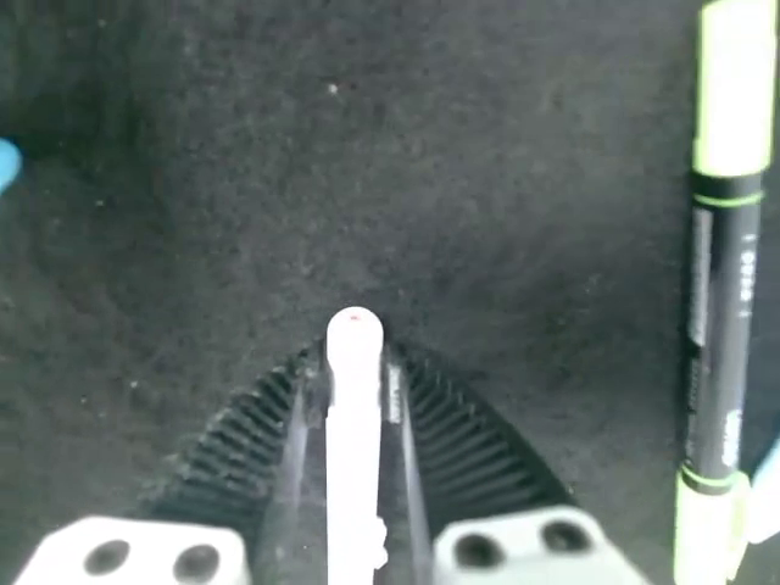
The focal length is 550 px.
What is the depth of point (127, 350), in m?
0.124
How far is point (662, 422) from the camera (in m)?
0.125
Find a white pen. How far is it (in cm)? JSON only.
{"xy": [354, 421], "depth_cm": 12.9}
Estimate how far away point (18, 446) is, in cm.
13.9
